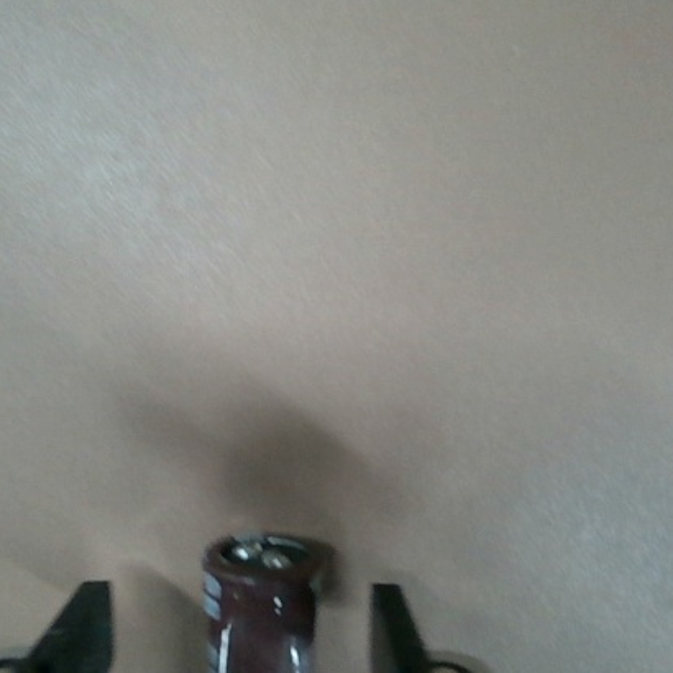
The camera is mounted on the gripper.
Q1. the capacitor less than 0.01 m from the end effector fingertips
Return a boolean.
A1. False

